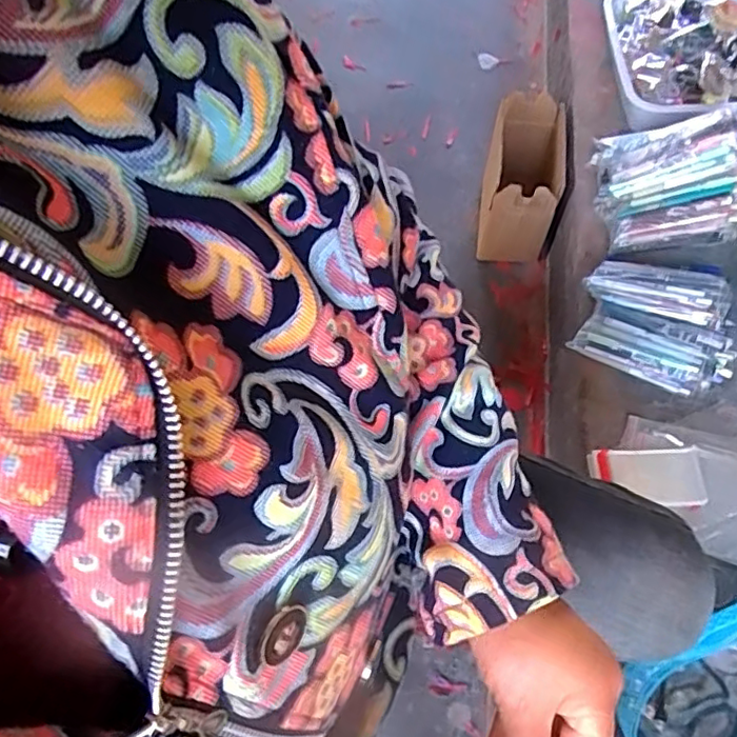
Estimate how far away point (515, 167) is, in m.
0.992
